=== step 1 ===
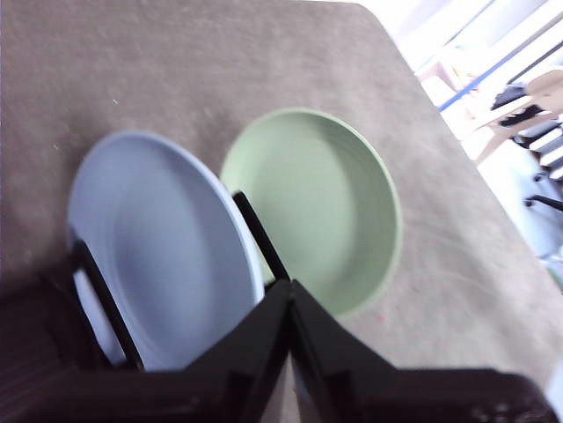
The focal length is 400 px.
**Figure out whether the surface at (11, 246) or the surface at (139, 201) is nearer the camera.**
the surface at (139, 201)

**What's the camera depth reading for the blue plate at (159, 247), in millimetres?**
around 301 mm

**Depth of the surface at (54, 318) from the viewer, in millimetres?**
around 322 mm

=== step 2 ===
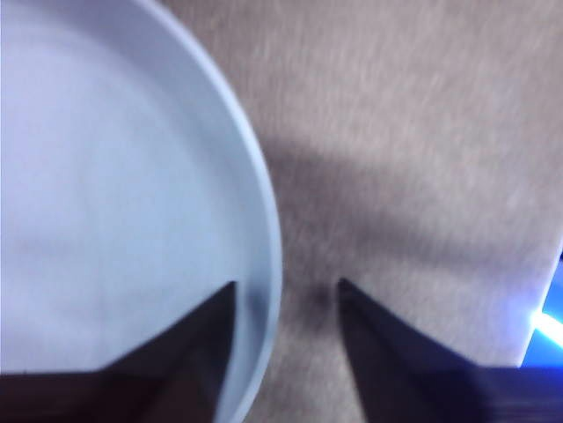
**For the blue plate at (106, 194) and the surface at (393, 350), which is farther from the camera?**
the blue plate at (106, 194)

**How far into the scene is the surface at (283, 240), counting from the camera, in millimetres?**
around 146 mm

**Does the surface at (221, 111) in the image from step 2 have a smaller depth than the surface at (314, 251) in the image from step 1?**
yes

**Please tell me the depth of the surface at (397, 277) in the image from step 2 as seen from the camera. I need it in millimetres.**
around 142 mm

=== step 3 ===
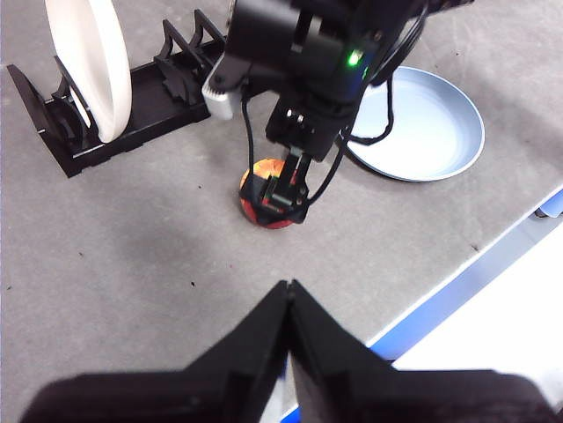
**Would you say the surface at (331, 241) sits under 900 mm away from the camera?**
yes

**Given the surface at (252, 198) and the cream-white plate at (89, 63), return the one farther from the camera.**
the cream-white plate at (89, 63)

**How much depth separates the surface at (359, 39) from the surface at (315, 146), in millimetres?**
around 82 mm

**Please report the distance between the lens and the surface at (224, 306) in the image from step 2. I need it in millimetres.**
around 110 mm

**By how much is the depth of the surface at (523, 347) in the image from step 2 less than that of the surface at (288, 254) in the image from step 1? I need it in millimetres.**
274 mm

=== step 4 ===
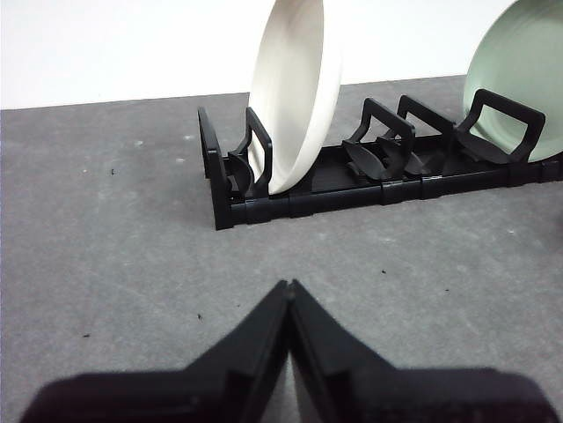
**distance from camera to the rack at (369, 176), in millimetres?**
around 421 mm

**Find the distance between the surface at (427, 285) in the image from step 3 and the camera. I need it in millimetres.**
around 434 mm

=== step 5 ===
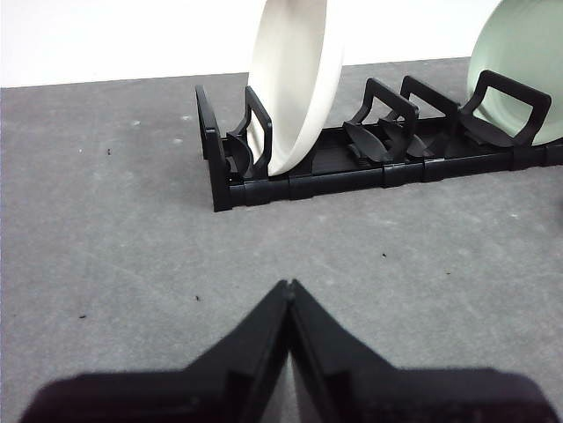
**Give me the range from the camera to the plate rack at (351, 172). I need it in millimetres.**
around 384 mm

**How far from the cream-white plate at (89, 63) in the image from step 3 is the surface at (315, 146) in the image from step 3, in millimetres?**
around 324 mm

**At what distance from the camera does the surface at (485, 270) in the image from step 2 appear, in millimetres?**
around 138 mm

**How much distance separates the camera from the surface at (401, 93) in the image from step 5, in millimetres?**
around 468 mm

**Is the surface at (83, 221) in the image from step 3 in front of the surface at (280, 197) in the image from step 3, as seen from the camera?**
no

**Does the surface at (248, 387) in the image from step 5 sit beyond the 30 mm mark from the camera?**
yes

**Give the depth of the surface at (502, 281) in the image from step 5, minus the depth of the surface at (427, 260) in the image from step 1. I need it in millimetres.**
-339 mm

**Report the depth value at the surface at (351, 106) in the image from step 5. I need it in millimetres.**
around 591 mm

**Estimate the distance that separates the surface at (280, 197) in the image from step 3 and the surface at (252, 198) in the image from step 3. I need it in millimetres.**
around 57 mm

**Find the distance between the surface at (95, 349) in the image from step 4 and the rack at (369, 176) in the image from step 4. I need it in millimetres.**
around 294 mm

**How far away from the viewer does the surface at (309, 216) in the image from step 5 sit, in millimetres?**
around 355 mm

